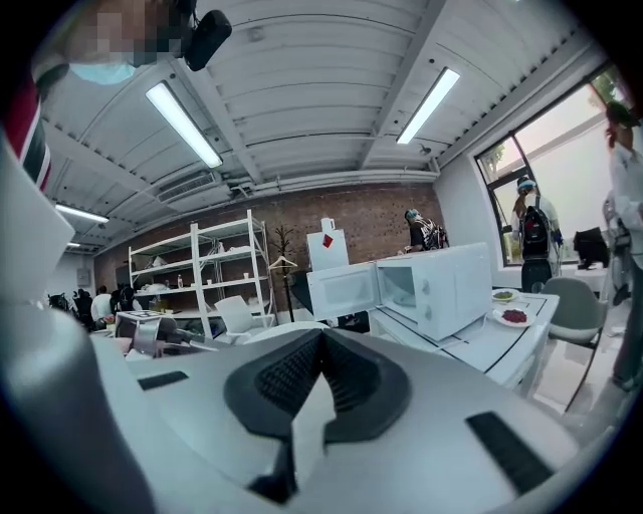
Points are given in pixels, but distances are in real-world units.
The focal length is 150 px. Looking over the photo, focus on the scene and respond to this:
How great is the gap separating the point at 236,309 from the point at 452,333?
1772 millimetres

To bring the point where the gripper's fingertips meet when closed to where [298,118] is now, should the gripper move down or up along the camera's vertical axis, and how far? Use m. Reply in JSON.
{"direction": "up", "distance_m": 1.677}

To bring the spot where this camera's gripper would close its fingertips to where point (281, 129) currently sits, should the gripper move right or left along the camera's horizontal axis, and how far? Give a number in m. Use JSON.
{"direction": "left", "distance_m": 0.470}

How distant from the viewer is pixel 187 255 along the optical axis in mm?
2385

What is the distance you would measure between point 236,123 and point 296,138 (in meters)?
0.782

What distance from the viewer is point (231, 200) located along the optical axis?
2.431m

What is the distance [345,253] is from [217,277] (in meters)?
2.214

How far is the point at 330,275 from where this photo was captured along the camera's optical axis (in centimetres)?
68.8

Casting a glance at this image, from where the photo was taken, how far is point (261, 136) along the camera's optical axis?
1.573m

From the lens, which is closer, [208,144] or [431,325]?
[431,325]

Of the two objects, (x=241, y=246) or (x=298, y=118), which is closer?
(x=298, y=118)

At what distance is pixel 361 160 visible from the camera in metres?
2.304

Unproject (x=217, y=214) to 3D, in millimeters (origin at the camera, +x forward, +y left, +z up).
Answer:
(2511, 1954, 777)

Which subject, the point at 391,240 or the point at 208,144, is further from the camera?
the point at 391,240

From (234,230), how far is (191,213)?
1277 millimetres

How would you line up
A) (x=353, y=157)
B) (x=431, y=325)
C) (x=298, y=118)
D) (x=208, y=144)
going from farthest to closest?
(x=353, y=157) > (x=298, y=118) > (x=208, y=144) > (x=431, y=325)

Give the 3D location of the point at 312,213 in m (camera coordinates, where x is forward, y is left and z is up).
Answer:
(2.602, 0.125, 0.736)

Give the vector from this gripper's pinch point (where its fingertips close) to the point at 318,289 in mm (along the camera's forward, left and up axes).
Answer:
(575, -2, -106)

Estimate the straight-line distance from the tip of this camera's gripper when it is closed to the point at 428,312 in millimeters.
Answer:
391

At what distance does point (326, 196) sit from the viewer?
263.5 centimetres

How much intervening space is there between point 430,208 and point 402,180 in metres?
0.850

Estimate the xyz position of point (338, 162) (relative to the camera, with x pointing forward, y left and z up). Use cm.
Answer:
(243.1, -32.0, 165.5)

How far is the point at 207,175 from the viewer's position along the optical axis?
5.495 ft

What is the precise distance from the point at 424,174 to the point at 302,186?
90.47 inches

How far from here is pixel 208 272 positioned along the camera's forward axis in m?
2.375

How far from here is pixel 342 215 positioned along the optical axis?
261.7 centimetres

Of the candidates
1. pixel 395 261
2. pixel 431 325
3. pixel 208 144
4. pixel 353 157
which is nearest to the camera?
pixel 431 325
